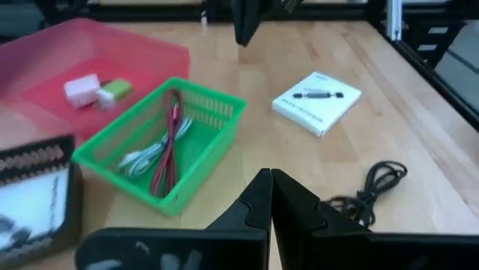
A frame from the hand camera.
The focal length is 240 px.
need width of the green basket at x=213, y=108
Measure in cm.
Roughly 11.5cm.
